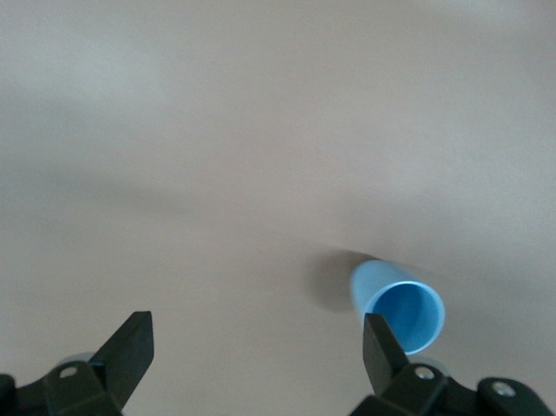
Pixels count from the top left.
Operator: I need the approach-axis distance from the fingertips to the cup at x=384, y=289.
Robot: 0.159 metres
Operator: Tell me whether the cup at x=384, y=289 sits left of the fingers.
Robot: No
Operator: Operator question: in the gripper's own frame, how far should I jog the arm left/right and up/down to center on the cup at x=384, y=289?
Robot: Right: 0.105 metres, down: 0.034 metres
